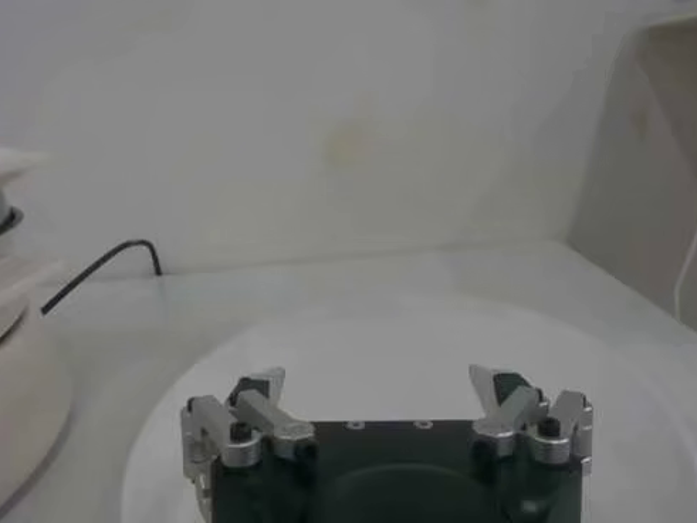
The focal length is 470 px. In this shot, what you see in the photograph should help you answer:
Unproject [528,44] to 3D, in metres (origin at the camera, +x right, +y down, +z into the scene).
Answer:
(0.207, -0.248, 0.535)

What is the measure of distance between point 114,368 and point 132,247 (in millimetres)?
233

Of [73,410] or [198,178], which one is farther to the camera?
[198,178]

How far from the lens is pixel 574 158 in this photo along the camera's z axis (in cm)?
58.1

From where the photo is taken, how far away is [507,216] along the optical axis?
604 mm

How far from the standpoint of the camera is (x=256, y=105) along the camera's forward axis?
548 mm

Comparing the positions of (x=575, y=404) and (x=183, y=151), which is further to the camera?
(x=183, y=151)

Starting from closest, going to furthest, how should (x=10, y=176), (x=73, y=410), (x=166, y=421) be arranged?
1. (x=10, y=176)
2. (x=166, y=421)
3. (x=73, y=410)

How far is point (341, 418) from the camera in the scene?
31.8cm

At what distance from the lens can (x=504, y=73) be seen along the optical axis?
54.4 cm

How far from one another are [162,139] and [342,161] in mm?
215

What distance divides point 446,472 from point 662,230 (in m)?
0.630

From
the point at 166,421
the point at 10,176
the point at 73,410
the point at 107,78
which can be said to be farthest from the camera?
the point at 107,78

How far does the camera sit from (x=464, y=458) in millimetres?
141

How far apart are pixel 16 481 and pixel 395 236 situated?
45.0 centimetres

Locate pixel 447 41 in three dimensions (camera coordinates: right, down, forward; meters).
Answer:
(0.113, -0.248, 0.530)

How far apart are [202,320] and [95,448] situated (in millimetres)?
178

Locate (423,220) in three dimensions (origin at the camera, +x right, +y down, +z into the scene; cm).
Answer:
(9.7, -5.2, 60.1)

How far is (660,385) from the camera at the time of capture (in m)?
0.323

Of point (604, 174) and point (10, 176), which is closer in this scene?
point (10, 176)

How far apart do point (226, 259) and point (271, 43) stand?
264 mm

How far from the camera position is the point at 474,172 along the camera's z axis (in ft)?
1.909

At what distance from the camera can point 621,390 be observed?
0.293 meters
